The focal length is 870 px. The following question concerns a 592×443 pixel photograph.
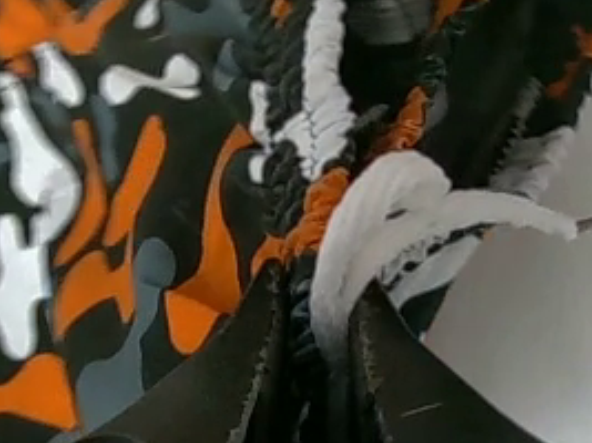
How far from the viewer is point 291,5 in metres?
0.16

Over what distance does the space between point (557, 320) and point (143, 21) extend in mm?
155

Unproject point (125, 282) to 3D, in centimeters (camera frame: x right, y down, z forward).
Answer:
(-5.2, 1.9, 26.6)

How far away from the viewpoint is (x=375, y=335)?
108 millimetres

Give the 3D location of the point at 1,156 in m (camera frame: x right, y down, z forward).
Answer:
(-0.104, -0.023, 0.309)

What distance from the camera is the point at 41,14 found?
300 mm

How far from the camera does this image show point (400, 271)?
5.58 inches

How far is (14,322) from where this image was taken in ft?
0.99

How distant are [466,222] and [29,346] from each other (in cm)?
19.4

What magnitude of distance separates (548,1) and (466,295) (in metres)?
0.10

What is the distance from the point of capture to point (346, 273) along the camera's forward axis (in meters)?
0.13

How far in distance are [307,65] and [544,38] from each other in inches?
2.13

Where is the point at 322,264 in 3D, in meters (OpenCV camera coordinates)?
(0.004, 0.006, 0.126)

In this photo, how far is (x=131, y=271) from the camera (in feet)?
0.86

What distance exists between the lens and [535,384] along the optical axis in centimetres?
23.4

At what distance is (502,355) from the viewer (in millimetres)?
239
